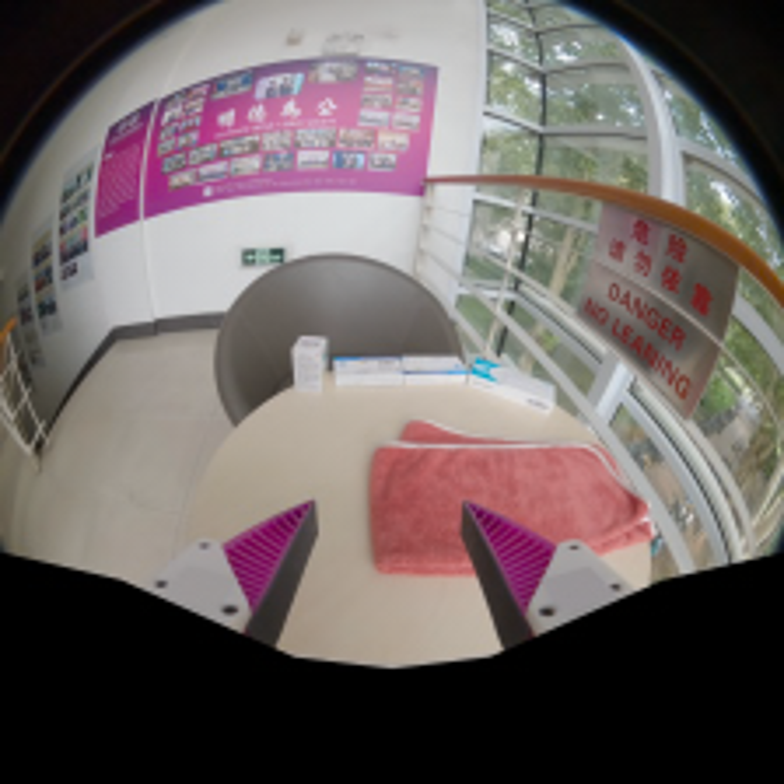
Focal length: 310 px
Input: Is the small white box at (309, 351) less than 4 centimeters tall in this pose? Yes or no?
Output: no
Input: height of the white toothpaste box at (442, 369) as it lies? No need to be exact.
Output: 2 centimeters
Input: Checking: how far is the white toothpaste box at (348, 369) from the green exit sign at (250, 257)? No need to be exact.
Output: 198 centimeters
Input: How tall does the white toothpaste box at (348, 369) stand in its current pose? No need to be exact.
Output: 2 centimeters
